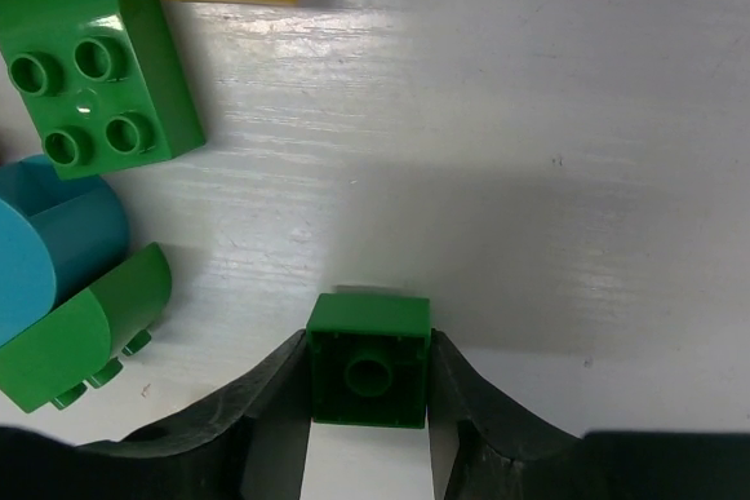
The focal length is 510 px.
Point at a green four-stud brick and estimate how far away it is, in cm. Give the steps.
Position in the image: (93, 89)
Opposite edges: (18, 92), (172, 39)
Size in the image = sqrt((172 - 18)^2 + (92 - 39)^2) = 163 px
Actual size ≈ 3.6 cm
Distance from the camera = focal length * actual size / size in the image = 510 * 3.6 / 163 = 11.3 cm
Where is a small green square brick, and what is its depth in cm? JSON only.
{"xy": [369, 376], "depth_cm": 13.5}
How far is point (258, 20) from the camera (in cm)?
12.1
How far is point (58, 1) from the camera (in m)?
0.107
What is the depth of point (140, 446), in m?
0.066
